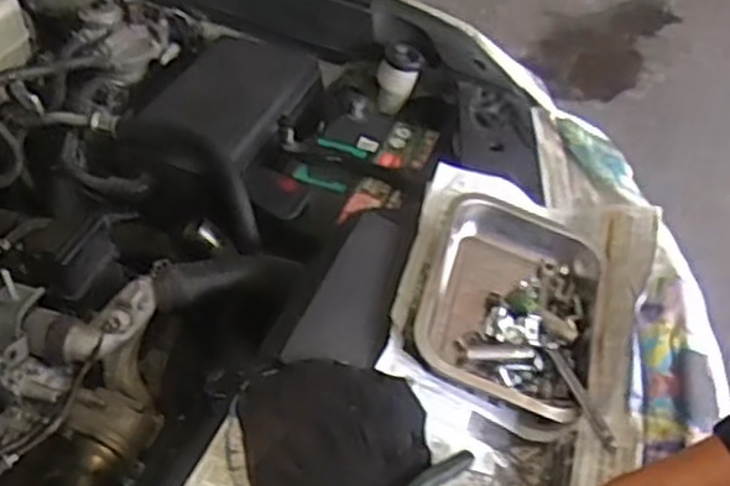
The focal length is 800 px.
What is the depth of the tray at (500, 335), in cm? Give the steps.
Edge pixels: (412, 344), (608, 424)
Real span ≈ 22.2 cm
Span in the image = √((608 − 412)² + (424 − 344)²) = 212 px
Depth = focal length × real span / span in the image = 800 × 22.2 / 212 = 83.8 cm
